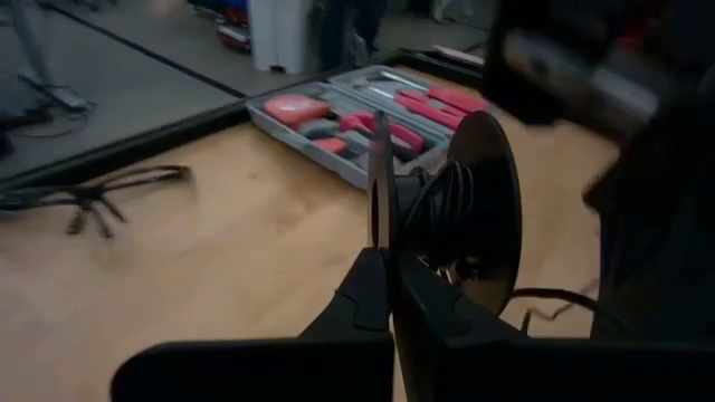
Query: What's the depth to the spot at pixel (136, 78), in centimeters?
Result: 232.7 centimeters
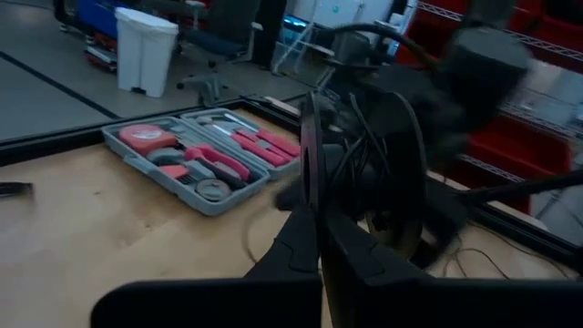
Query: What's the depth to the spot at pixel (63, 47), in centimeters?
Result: 285.4 centimeters
